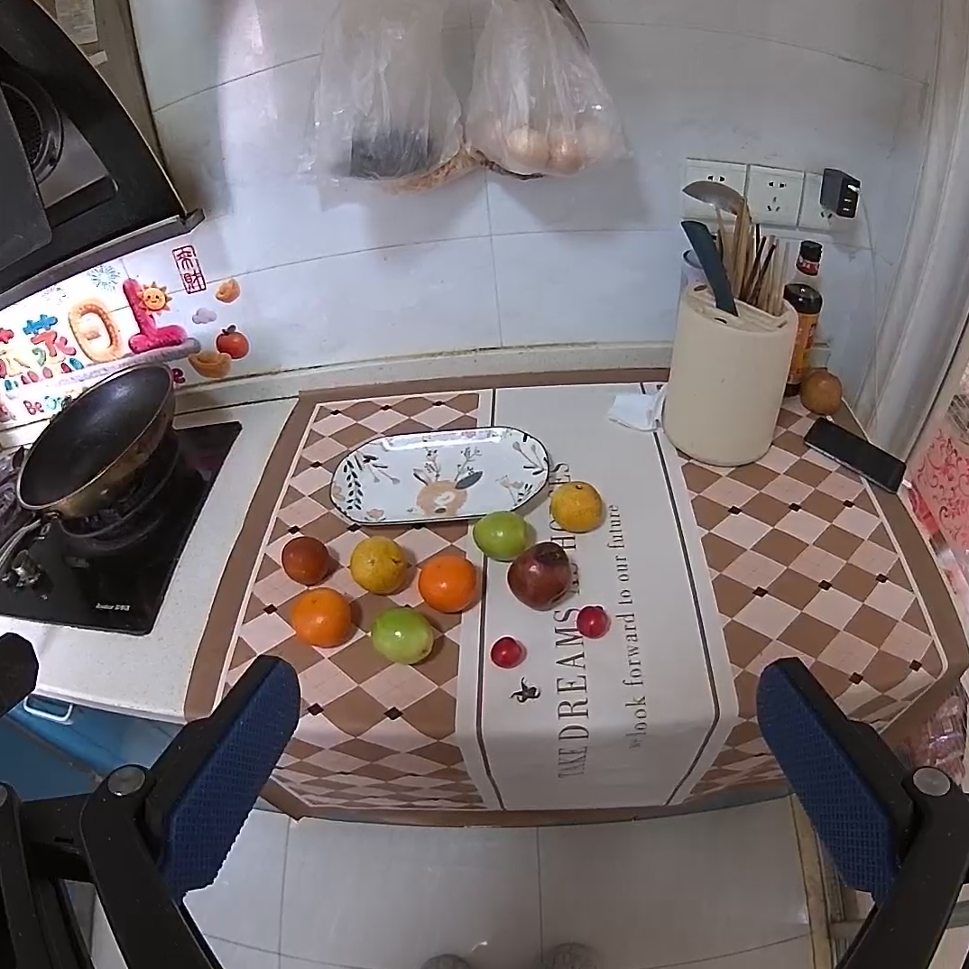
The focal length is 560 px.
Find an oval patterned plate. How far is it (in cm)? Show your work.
Position in the image: (492, 469)
Opposite edges: (331, 485), (549, 467)
Span in pixels = √((549 - 331)² + (485 - 467)²) = 219 px
Actual span ≈ 28.0 cm
Depth = focal length · actual span / span in pixels = 560 · 28.0 / 219 = 71.6 cm
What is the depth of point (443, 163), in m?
0.571
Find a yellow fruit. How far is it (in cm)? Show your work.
Position in the image: (376, 563)
Opposite edges: (352, 552), (404, 578)
Span in pixels = √((404 - 352)² + (578 - 552)²) = 58 px
Actual span ≈ 6.2 cm
Depth = focal length · actual span / span in pixels = 560 · 6.2 / 58 = 59.9 cm
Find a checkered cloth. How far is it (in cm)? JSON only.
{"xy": [807, 571], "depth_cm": 57.8}
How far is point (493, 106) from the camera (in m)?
0.504
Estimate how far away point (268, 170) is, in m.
0.600
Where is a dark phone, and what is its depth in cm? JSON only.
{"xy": [833, 440], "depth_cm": 71.2}
